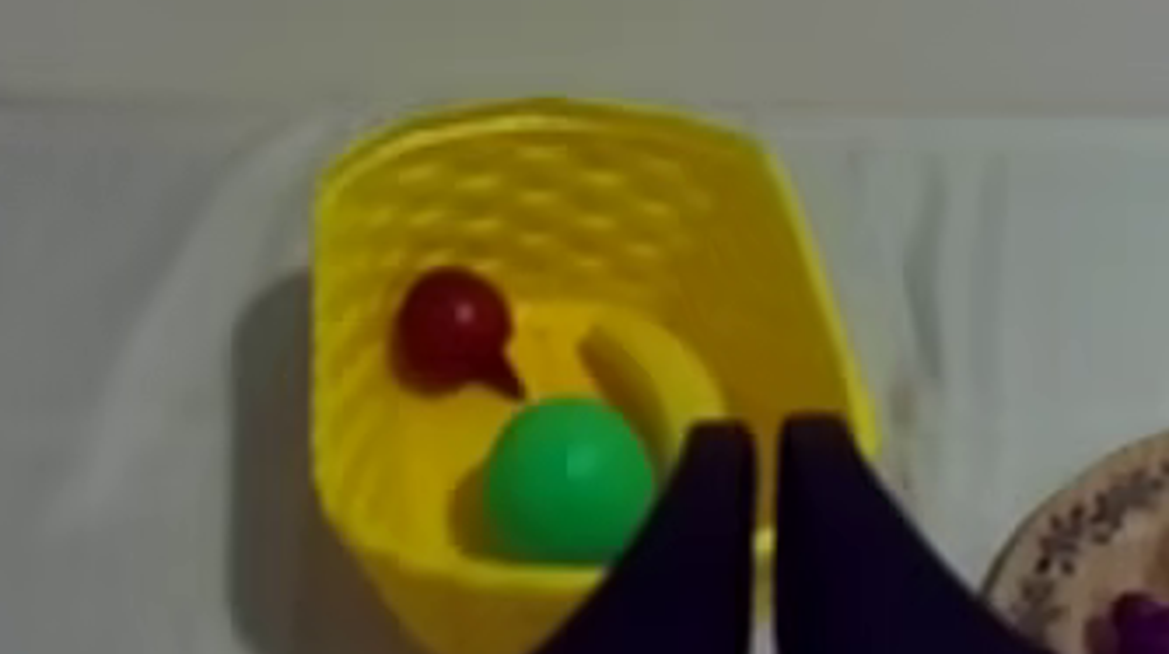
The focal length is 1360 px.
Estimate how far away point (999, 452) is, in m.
0.600
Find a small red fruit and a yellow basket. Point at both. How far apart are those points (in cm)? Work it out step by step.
Small red fruit: at (453, 323), depth: about 56.8 cm
Yellow basket: at (607, 204), depth: about 60.8 cm
Difference across the image: about 8.0 cm
Depth difference = 60.8 - 56.8 = 4.0 cm
Straight-line distance = sqrt(difference across the image^2 + depth difference^2) = sqrt(8.0^2 + 4.0^2) = 8.9 cm
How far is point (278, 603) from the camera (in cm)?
50.2
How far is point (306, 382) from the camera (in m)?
0.592
